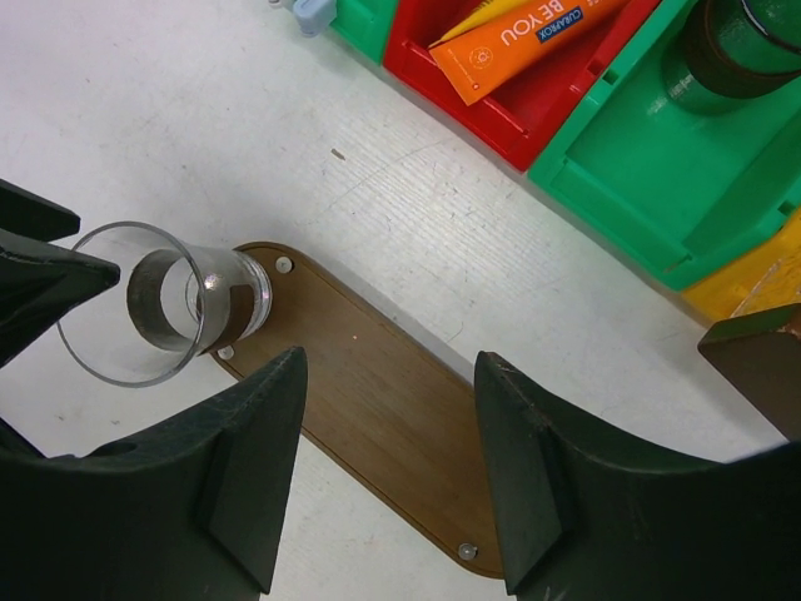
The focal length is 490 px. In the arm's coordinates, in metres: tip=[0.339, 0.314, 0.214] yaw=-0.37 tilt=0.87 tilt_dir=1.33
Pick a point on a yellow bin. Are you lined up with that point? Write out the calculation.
Yellow bin: pixel (764, 281)
Spot straight below the gripper: (437, 323)
Error right in the picture ≈ 0.183 m
Error up in the picture ≈ 0.028 m
Picture right, in the arm's axes = (cos(yaw), sin(yaw)) = (cos(-0.37), sin(-0.37)) = (0.932, -0.362)
Picture up, in the arm's axes = (-sin(yaw), cos(yaw)) = (0.362, 0.932)
Move = error right * picture right + error up * picture up = 0.183 * (0.932, -0.362) + 0.028 * (0.362, 0.932) = (0.181, -0.040) m
New position = tip + move = (0.339, 0.314) + (0.181, -0.040) = (0.520, 0.274) m
Length of the move = sqrt(0.181^2 + (-0.040)^2) = 0.185 m
Lined up (within 0.02 m)? 0.185 >= 0.02, so no
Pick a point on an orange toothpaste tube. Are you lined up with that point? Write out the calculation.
Orange toothpaste tube: pixel (488, 55)
Spot straight below the gripper: (437, 323)
Error right in the picture ≈ 0.035 m
Error up in the picture ≈ 0.167 m
Picture right, in the arm's axes = (cos(yaw), sin(yaw)) = (cos(-0.37), sin(-0.37)) = (0.932, -0.362)
Picture up, in the arm's axes = (-sin(yaw), cos(yaw)) = (0.362, 0.932)
Move = error right * picture right + error up * picture up = 0.035 * (0.932, -0.362) + 0.167 * (0.362, 0.932) = (0.093, 0.143) m
New position = tip + move = (0.339, 0.314) + (0.093, 0.143) = (0.432, 0.457) m
Length of the move = sqrt(0.093^2 + 0.143^2) = 0.171 m
Lined up (within 0.02 m)? 0.171 >= 0.02, so no
